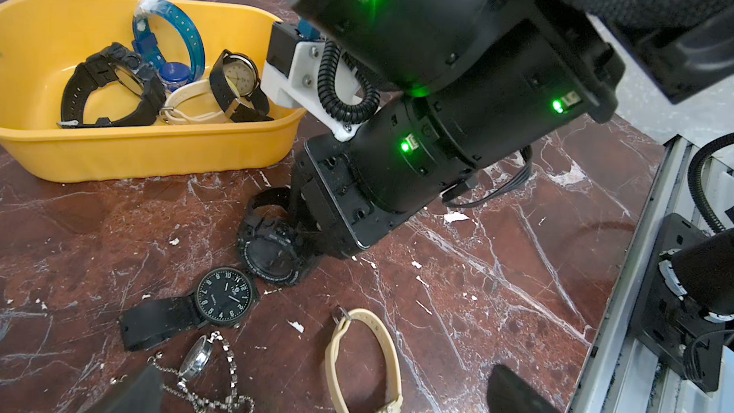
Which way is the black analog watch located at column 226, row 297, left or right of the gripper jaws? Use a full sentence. To center on the black analog watch located at column 226, row 297, the arm must translate left.
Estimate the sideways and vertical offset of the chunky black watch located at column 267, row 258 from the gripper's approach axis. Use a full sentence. To line the gripper up with the chunky black watch located at column 267, row 258 in its own frame, it should move 4.4 centimetres to the left and 5.5 centimetres down.
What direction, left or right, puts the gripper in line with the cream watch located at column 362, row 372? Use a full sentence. To line up with the cream watch located at column 362, row 372, the gripper must shift right.
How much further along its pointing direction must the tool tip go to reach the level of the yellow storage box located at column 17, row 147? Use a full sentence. In the gripper's forward direction, the gap from the tips to the yellow storage box located at column 17, row 147 measures 14.2 centimetres.
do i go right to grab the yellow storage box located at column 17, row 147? No.
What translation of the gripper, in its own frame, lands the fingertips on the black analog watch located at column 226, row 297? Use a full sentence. Using the gripper's own axes, the move from the fingertips to the black analog watch located at column 226, row 297 is 7.1 centimetres to the left, 7.4 centimetres down and 11.4 centimetres forward.
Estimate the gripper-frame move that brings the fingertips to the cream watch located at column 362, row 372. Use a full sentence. In the end effector's own frame, reaching the cream watch located at column 362, row 372 takes a move of 2.5 centimetres to the right, 12.1 centimetres down and 9.2 centimetres forward.
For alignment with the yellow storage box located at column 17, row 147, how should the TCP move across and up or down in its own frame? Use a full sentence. To center the yellow storage box located at column 17, row 147 on the tool axis, the gripper moves 20.4 centimetres to the left and 2.1 centimetres up.
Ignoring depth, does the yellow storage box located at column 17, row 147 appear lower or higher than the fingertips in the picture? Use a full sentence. The yellow storage box located at column 17, row 147 is higher in the picture.
